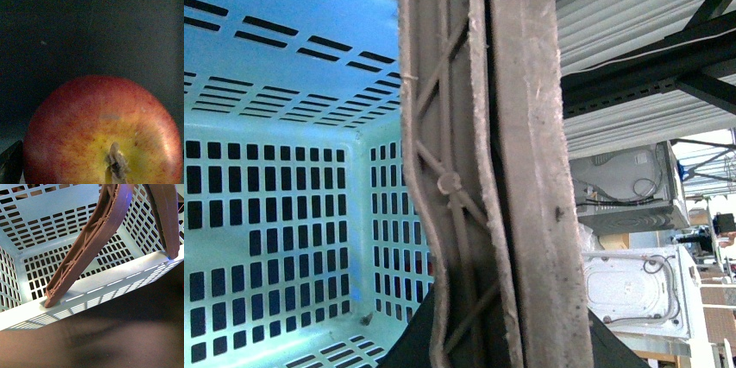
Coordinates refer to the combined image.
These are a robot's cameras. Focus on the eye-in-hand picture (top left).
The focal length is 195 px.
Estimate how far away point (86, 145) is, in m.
0.072
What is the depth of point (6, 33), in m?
0.133
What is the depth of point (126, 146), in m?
0.074
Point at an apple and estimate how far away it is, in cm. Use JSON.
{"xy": [102, 152], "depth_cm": 7.2}
